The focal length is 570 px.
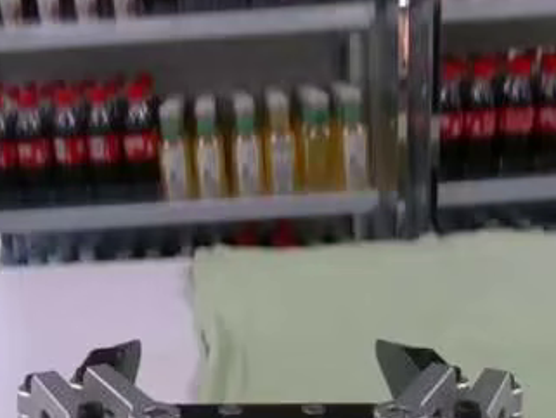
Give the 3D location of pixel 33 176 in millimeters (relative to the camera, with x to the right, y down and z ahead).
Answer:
(-497, -67, 1120)

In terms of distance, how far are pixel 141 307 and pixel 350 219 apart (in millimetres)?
932

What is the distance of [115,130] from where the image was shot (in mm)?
1118

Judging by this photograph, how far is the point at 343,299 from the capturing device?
0.521 m

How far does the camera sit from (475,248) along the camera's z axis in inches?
24.53

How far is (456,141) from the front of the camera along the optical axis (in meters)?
1.190

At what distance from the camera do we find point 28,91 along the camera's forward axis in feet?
3.918

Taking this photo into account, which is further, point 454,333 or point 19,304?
point 19,304

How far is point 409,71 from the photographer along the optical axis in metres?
1.027

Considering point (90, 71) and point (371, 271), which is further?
point (90, 71)

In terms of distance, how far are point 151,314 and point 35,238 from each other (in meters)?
0.985

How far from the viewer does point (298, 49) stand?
1445mm

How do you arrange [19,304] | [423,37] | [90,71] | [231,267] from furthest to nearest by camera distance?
1. [90,71]
2. [423,37]
3. [231,267]
4. [19,304]

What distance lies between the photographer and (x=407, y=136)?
1071 millimetres

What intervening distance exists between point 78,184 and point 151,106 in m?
0.218

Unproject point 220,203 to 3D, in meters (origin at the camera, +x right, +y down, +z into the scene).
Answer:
(-0.117, -0.010, 1.143)

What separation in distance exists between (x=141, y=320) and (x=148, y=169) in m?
0.698

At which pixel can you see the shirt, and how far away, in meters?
[503, 320], 0.477 meters
